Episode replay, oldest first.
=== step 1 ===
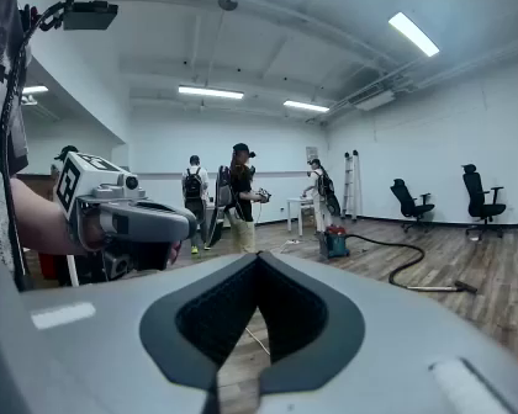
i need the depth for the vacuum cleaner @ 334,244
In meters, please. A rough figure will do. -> 2.6 metres
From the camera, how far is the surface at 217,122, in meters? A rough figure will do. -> 4.2 metres
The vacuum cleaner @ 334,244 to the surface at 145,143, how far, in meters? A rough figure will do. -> 4.3 metres
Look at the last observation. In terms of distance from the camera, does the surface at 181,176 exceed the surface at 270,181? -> no
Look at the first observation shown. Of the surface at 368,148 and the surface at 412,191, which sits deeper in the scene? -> the surface at 368,148
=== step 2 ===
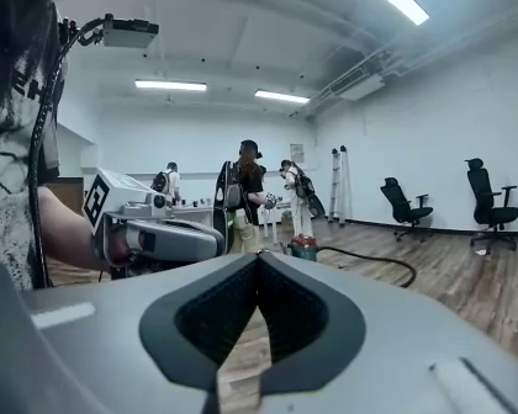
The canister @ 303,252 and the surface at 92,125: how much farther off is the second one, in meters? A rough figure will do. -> 0.7 metres
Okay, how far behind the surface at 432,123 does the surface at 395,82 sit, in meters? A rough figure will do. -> 0.4 metres
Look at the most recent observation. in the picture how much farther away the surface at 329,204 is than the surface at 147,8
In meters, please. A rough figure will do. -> 3.4 metres
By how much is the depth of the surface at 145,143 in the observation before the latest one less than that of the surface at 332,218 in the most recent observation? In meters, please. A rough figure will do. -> 1.0 metres
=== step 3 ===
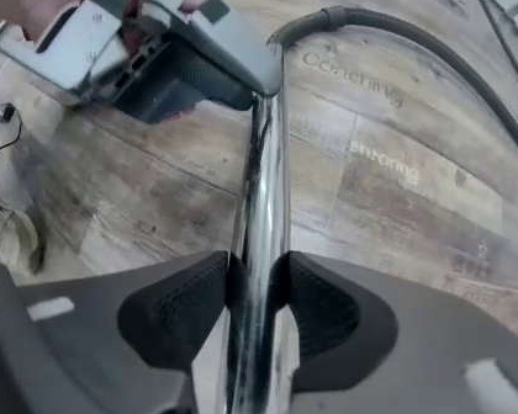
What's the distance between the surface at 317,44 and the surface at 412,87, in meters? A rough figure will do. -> 0.2 metres
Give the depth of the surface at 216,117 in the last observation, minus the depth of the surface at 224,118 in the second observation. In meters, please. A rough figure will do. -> -3.9 metres
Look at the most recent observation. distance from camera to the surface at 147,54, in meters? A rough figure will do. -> 0.1 metres
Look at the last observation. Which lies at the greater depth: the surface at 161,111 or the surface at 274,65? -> the surface at 161,111
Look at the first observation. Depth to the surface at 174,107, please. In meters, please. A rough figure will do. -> 3.8 metres
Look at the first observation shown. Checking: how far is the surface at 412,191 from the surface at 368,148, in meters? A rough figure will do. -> 1.6 metres
